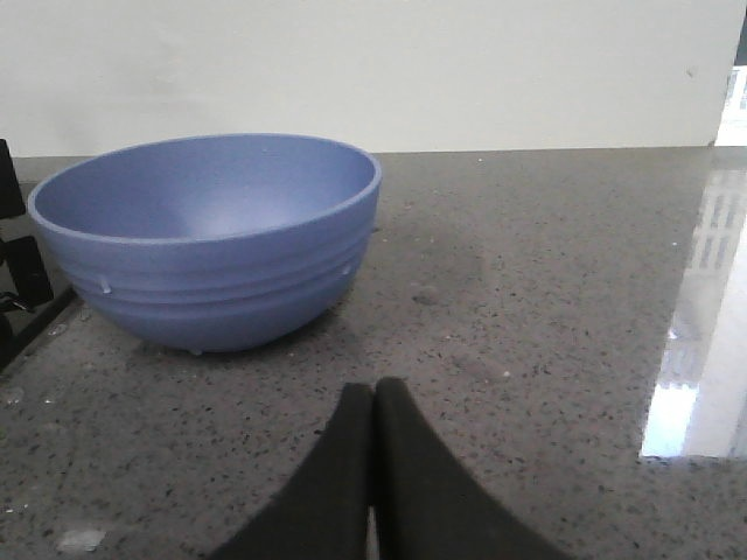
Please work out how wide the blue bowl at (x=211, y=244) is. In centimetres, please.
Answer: Just about 11.7cm.
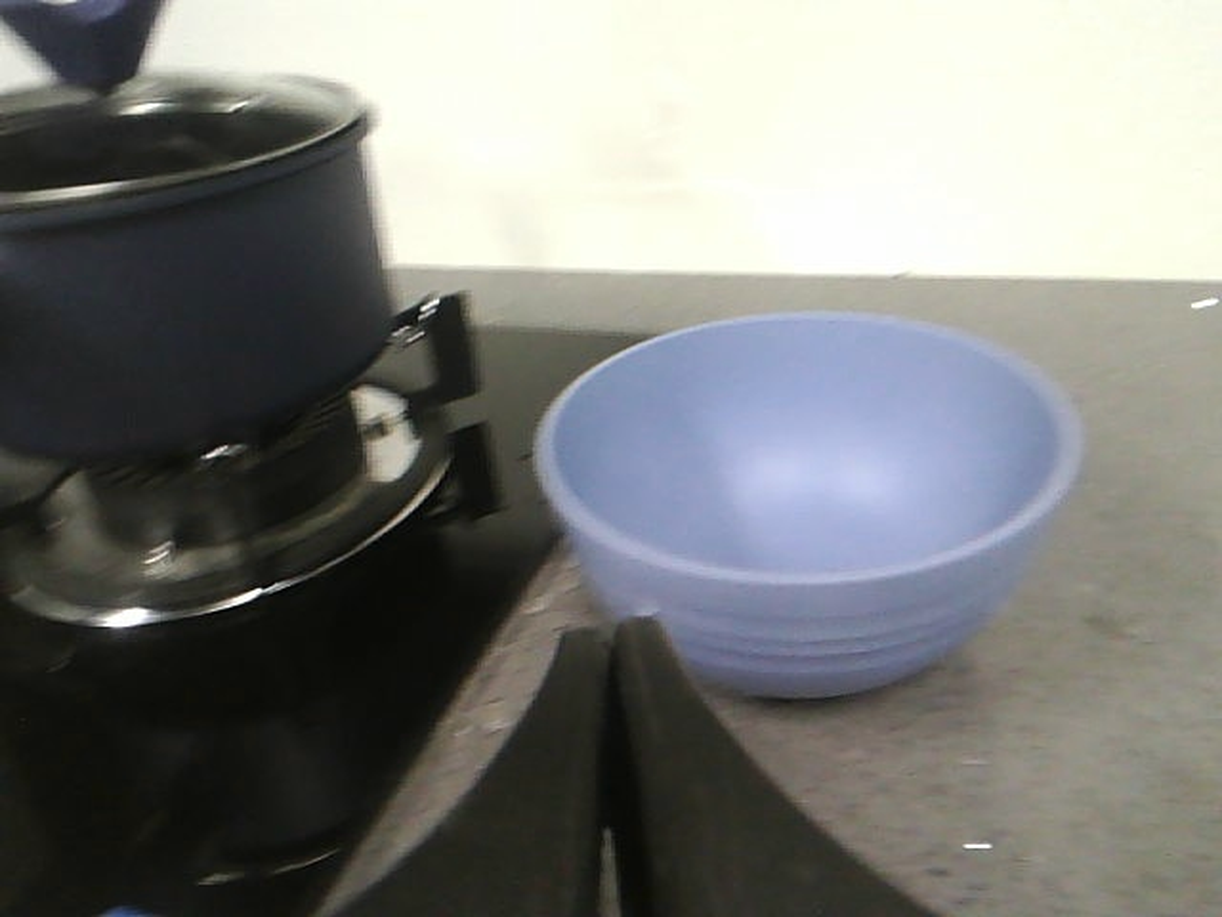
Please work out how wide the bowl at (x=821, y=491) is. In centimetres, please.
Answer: Just about 12.4cm.
